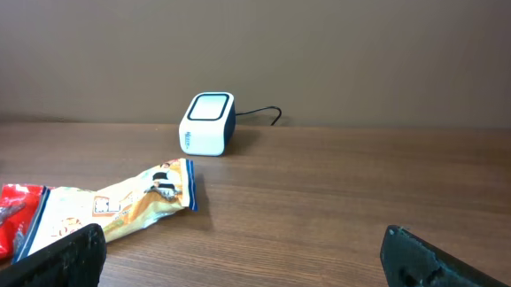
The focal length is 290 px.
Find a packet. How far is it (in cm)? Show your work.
Location: (127, 205)
Edge pixels: (31, 226), (195, 187)
Apparent size = √((195 - 31)² + (226 - 187)²) = 169 px
Physical size ≈ 20.7 cm
Distance from the camera = focal length × physical size / apparent size = 290 × 20.7 / 169 = 35.5 cm
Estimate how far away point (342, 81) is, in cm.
57.2
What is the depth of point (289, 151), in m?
0.529
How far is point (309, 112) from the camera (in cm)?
61.6
